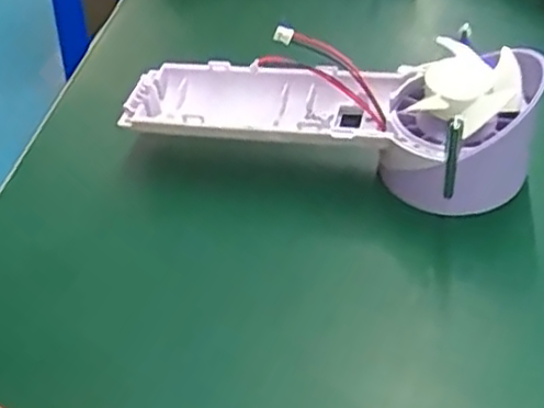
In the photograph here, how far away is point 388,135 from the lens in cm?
28.7

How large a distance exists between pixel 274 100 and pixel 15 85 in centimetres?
177.5

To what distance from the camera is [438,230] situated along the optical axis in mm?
298

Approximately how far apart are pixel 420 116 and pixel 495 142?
31 mm

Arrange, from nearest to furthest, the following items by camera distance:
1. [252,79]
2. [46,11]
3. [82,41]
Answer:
[252,79] → [82,41] → [46,11]

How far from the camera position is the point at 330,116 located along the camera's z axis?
32.0 centimetres

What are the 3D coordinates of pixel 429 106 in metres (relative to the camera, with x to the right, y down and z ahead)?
(0.062, -0.038, 0.287)

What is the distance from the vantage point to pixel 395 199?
30.8 centimetres

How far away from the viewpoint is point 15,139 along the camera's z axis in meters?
1.949

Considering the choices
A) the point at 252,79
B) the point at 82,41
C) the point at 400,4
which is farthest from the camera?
the point at 82,41

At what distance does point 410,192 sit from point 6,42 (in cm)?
184.9

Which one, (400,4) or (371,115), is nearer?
(371,115)

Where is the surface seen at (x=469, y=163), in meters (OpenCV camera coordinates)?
(0.077, -0.016, 0.283)

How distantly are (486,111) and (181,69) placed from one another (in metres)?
0.138

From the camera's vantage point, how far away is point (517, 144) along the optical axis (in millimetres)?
280

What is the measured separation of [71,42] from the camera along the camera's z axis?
4.139ft

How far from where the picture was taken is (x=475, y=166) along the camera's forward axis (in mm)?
284

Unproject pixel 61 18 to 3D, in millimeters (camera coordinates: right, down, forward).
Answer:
(-358, -317, 1254)

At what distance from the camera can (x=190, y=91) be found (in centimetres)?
33.5

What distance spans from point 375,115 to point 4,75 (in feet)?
6.018

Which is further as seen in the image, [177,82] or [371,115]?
[177,82]

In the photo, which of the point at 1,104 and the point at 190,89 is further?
the point at 1,104

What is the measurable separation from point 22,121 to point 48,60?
18.0 centimetres
